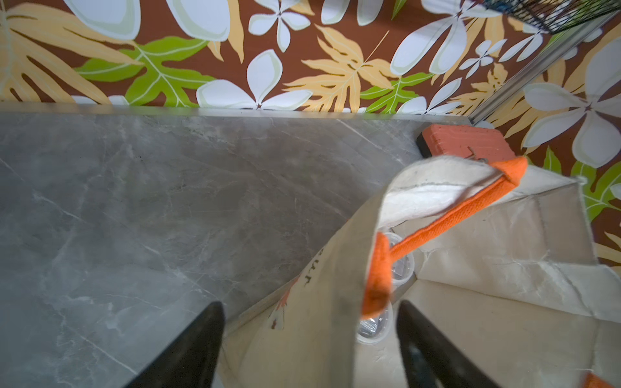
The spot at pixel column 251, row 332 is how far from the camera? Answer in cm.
26.6 cm

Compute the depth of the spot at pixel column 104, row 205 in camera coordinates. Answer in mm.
283 mm

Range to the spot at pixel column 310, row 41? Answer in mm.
377 mm

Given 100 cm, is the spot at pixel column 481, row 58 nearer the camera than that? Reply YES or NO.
YES

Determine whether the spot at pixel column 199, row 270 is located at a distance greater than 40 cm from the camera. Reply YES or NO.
NO

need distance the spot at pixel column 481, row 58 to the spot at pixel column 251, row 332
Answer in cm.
72.7 cm

